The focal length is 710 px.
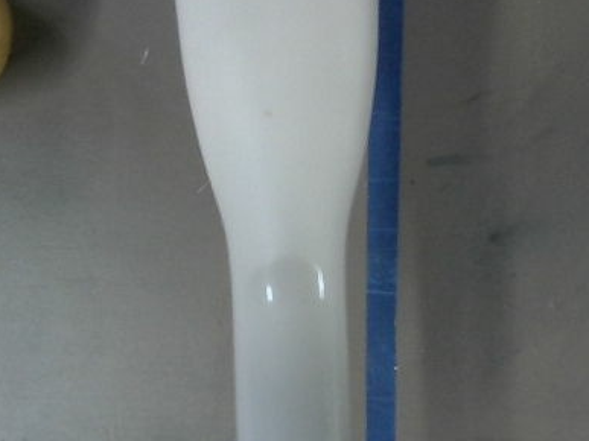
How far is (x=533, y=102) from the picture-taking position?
0.22m

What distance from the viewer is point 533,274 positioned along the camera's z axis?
0.765ft

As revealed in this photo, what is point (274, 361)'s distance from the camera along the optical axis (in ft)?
0.46

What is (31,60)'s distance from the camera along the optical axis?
21.8cm

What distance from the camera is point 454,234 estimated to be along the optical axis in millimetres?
230

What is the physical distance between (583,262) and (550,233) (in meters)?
0.01

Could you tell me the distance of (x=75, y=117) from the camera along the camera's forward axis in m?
0.22

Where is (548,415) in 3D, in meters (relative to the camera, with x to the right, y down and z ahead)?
(0.085, 0.066, 0.242)

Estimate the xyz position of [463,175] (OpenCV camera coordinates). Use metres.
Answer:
(0.053, -0.014, 0.227)

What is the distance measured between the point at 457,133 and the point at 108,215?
4.47 inches

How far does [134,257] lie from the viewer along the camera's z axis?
0.754 feet

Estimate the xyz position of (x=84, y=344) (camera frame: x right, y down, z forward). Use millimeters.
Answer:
(-71, 42, 235)

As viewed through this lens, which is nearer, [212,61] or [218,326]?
[212,61]

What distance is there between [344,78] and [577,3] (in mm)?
112

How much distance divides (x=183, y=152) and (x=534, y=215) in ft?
0.37

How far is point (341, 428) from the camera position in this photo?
5.59 inches

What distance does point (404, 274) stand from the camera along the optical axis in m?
0.23

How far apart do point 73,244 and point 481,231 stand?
0.13 metres

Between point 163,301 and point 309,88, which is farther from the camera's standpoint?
point 163,301

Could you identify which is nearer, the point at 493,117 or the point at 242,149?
the point at 242,149
